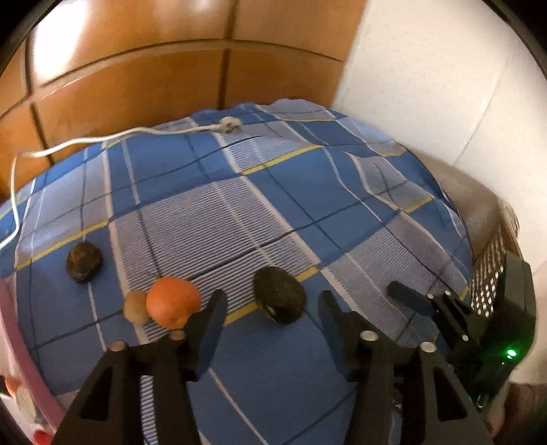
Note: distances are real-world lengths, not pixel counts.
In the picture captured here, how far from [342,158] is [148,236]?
286 millimetres

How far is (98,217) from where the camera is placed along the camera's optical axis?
18.4 centimetres

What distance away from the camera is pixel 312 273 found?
19.7 centimetres

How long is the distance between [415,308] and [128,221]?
31.2 centimetres

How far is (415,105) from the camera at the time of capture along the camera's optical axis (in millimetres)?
370

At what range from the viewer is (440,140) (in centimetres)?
36.5

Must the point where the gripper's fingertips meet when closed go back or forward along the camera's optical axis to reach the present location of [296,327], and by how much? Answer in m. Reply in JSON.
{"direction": "forward", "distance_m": 0.032}

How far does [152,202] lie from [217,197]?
0.08m

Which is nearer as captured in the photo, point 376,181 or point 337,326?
point 337,326

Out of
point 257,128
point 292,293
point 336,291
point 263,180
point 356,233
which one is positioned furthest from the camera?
point 257,128

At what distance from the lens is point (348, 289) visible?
0.19 m

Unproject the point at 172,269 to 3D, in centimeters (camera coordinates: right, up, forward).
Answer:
(-8.9, -2.8, 17.4)

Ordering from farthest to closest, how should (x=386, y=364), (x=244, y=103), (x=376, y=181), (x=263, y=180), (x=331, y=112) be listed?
(x=331, y=112) > (x=244, y=103) > (x=376, y=181) > (x=263, y=180) > (x=386, y=364)

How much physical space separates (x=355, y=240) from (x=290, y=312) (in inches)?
5.25

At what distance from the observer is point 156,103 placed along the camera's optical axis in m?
0.30

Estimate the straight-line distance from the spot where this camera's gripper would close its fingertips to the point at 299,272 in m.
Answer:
0.07

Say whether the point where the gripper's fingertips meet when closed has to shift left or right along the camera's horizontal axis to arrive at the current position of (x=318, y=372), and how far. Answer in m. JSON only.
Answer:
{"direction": "right", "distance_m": 0.037}

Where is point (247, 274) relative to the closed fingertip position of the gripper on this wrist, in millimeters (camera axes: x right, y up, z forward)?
(-22, 3, 55)

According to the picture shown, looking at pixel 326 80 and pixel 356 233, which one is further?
pixel 326 80

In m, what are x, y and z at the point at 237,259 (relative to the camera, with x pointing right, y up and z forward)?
(-0.031, -0.019, 0.192)

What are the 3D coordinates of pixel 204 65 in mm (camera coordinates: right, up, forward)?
(-131, 339, 291)

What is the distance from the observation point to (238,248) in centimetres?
19.9

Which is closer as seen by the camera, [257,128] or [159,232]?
[159,232]

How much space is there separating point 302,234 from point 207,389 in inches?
6.85

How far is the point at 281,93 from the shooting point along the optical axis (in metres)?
0.45

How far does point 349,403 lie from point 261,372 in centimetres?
7.8

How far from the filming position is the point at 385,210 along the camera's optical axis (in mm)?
280
